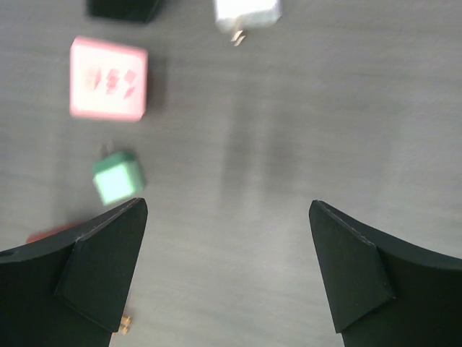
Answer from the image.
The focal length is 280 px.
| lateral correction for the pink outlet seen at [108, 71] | left |
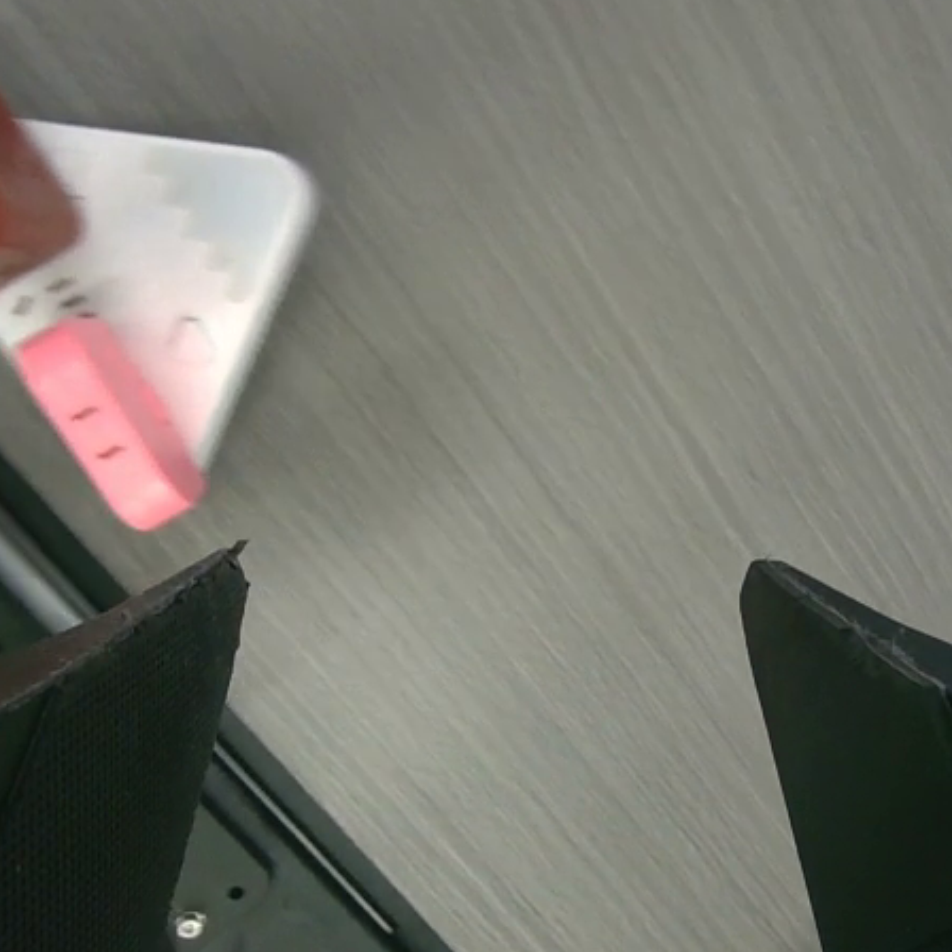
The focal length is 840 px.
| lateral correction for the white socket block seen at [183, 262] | left |
